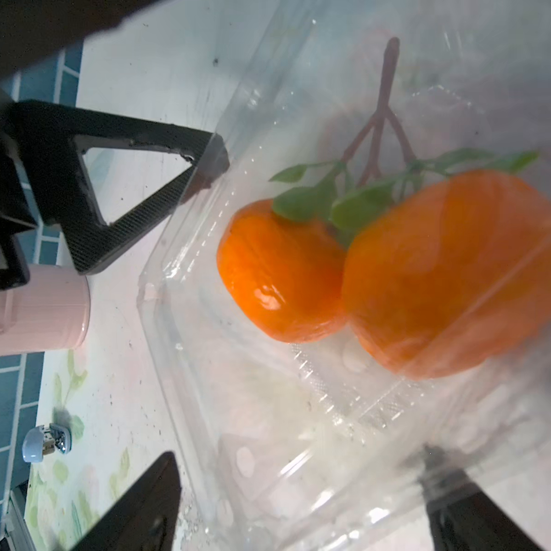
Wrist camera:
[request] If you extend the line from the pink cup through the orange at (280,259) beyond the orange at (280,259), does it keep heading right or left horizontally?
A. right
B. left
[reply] A.
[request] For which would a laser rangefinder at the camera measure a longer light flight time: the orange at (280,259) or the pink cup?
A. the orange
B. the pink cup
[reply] B.
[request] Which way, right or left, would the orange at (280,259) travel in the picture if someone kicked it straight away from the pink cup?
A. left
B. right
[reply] B.
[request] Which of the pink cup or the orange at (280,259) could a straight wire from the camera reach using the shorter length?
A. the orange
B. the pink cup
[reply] A.
